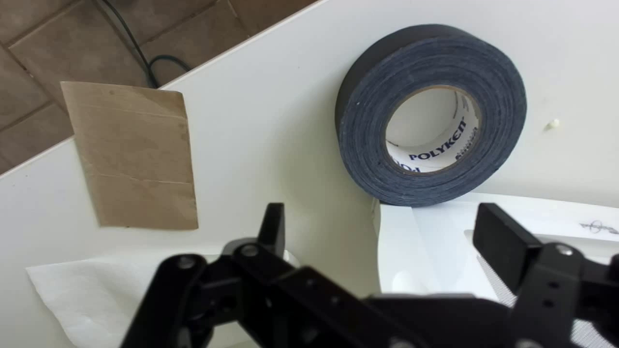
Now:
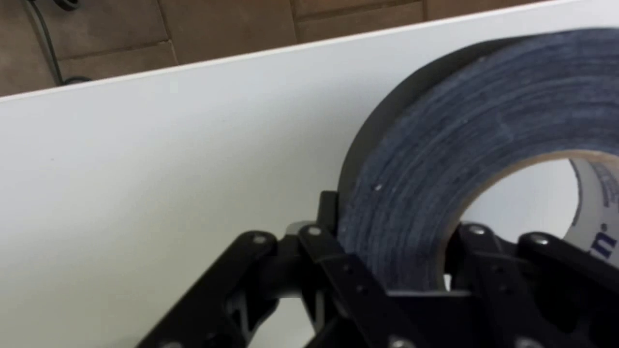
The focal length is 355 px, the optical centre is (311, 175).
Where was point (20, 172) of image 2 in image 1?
[279, 85]
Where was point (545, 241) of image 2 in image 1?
on the gripper
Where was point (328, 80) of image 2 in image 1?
out of view
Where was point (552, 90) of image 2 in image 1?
moved
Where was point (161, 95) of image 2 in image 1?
out of view
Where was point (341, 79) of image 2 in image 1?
out of view
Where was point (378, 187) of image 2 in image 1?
moved
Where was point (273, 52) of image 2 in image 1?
out of view
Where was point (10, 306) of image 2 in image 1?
[276, 186]
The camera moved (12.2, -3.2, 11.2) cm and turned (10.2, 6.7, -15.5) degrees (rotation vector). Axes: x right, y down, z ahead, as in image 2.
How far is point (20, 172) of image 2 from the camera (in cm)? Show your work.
In image 1: (279, 85)
Lens distortion: small
Corrected for the turn = (279, 85) rotated by (-10.2, -6.7, 15.5) degrees = (255, 138)
Disparity in x = 255 − 20 = 235 px
Pixels from centre = 255 − 311 = -56 px
Depth = (focal length × move right − pixels from centre × move ahead) ÷ disparity = (355 × 12.2 − (-56) × 11.2) ÷ 235 = (4331 − (-627.2)) ÷ 235 = 4958.2 ÷ 235 = 21.1 cm
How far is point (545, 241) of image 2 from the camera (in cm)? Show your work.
In image 1: it moves with the camera, so can't triangulate
Depth by eye ≈ 11.6 cm
